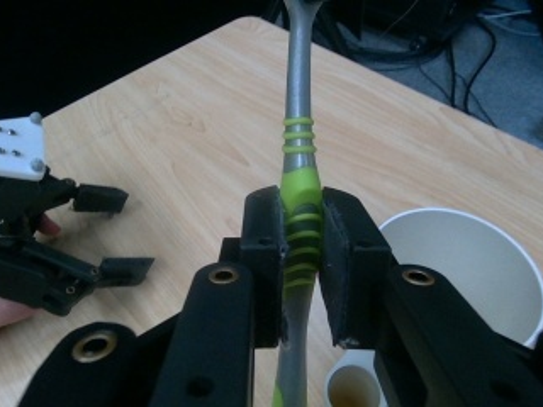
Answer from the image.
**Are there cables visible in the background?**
Yes, there are dark cables beyond the table.

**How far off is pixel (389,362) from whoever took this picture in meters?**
0.075m.

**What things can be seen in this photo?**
A grey and green toothbrush, black gripper jaws, another black gripper, a large white round container, a small white cup-like container, a wooden table and some dark cables.

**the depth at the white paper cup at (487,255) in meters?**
0.187m.

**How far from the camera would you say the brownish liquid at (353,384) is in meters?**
0.151m.

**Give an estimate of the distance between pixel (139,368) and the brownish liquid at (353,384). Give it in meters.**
0.116m.

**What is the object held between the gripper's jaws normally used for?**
Brushing teeth

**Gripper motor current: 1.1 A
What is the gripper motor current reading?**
1.1 A

